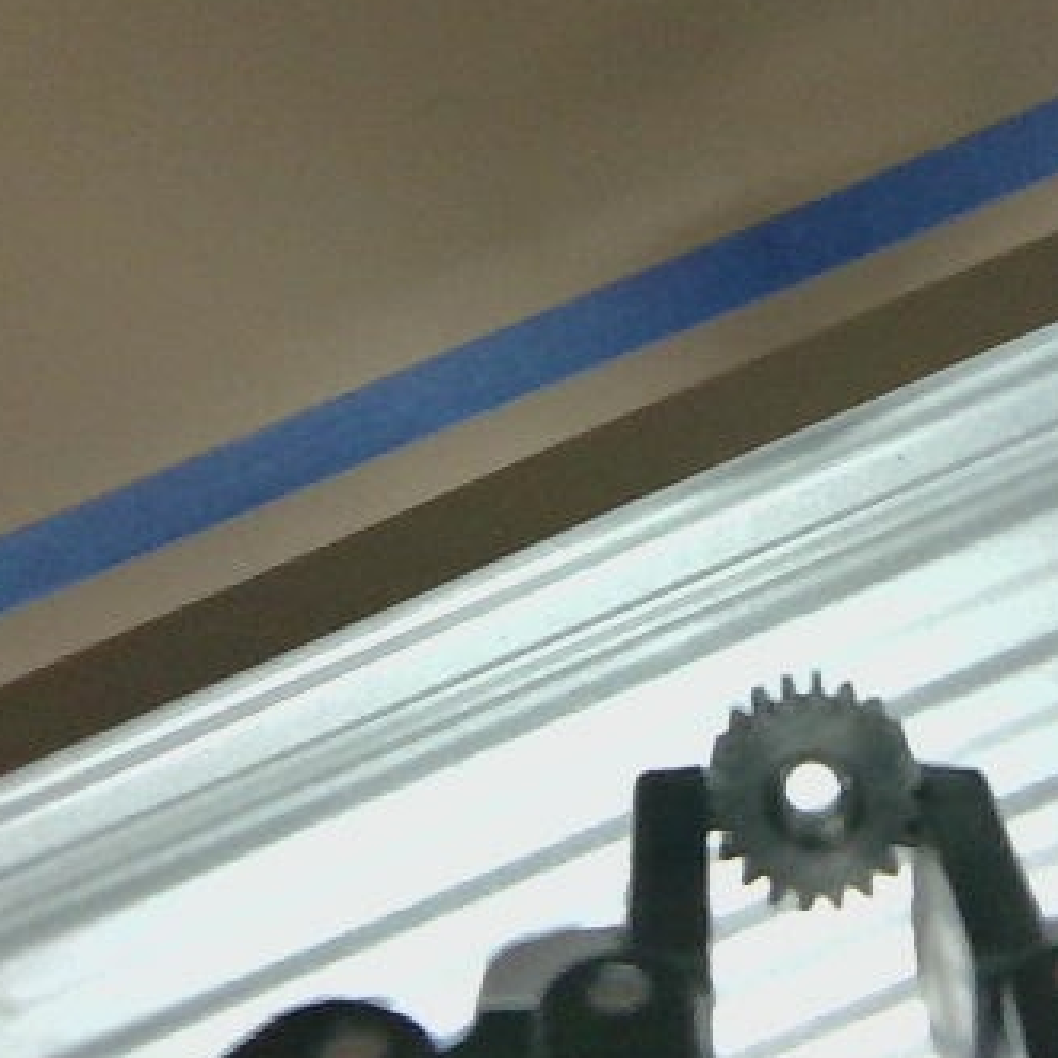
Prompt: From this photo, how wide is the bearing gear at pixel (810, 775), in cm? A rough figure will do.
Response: 2 centimeters

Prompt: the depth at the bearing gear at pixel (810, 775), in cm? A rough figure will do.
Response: 15 centimeters

